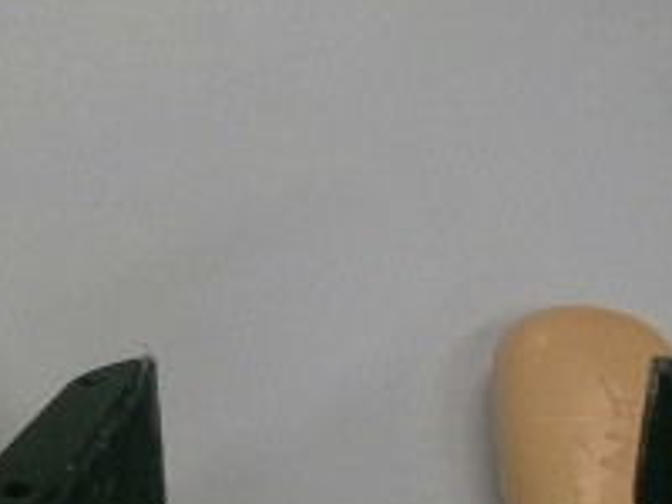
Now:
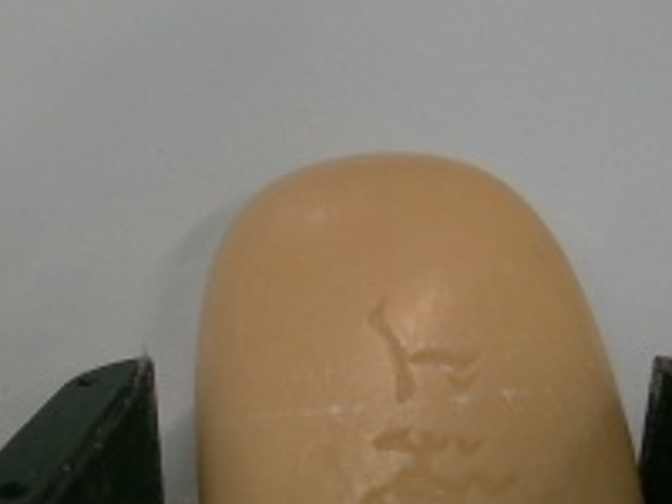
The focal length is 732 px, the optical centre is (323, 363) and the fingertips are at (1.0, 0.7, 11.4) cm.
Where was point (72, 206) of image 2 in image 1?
[392, 316]
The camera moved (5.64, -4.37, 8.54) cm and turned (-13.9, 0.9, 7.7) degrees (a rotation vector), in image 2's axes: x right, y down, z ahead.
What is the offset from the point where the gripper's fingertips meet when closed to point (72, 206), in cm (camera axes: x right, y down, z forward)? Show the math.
Match in image 1: (392, 316)
Lens distortion: small
Without the rotation = (392, 316) rotated by (13.9, -0.9, -7.7) degrees = (364, 123)
Shift in x = 364 - 72 = 292 px
Pixels from centre = 364 - 323 = 41 px
Depth = (focal length * move right - pixels from centre * move ahead) / shift = (732 * 5.64 - 41 * 8.54) / 292 = (4128.48 - 350.14) / 292 = 3778.34 / 292 = 12.9 cm
Right of the camera = (x - centre x) * depth / focal length = (72 - 323) * 12.9 / 732 = -4.4 cm
Down from the camera = (y - centre y) * depth / focal length = (206 - 363) * 12.9 / 732 = -2.8 cm
Offset = (right, down, depth) - fingertips = (-4.4, -2.8, 12.9) - (1.0, 0.7, 11.4) = (-5.4, -3.5, 1.5) cm
Would closing now pinch that exact spot? no
